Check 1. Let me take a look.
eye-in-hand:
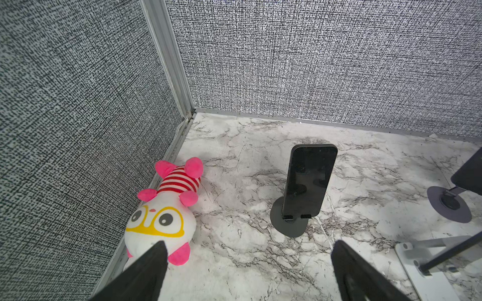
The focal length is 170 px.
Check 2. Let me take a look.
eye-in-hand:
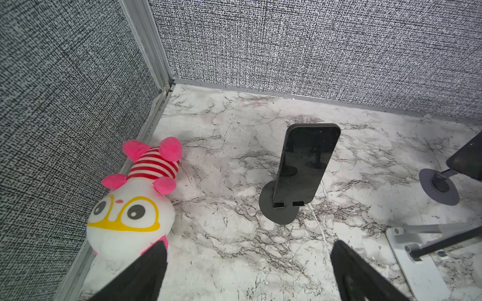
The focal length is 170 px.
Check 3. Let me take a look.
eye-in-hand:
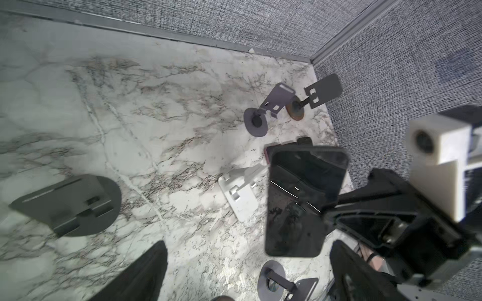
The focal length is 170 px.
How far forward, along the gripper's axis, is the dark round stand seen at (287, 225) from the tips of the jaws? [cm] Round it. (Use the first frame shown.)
20 centimetres or so.
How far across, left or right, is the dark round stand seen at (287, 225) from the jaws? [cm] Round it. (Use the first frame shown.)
I'd say 9 centimetres to the right.
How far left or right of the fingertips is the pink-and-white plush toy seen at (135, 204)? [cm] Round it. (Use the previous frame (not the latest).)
17 centimetres to the left or so.
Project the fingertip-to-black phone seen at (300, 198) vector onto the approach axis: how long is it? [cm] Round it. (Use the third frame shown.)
About 7 centimetres along the axis.
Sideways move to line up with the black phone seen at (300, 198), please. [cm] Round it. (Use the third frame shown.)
5 centimetres to the right, more or less.
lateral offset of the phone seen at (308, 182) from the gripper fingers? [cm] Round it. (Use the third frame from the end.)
About 10 centimetres to the right, I think.
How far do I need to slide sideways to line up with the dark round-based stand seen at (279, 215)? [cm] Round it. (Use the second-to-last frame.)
7 centimetres to the right or so.
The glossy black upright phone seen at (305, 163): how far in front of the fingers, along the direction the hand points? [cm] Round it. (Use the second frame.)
15 centimetres.
